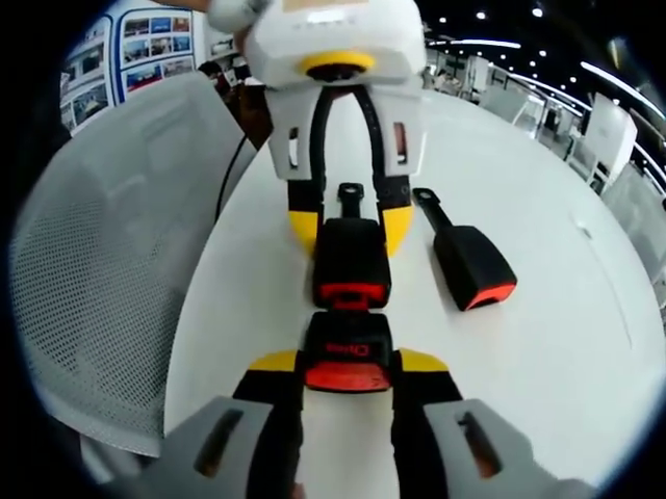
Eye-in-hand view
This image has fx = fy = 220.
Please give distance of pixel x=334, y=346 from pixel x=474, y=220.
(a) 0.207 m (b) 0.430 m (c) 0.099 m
a
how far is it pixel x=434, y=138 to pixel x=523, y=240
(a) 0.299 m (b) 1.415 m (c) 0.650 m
a
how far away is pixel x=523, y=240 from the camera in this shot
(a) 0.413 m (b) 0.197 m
b
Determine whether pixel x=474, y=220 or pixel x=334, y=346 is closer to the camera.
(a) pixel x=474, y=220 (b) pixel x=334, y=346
b
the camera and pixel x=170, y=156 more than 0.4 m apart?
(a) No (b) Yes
a
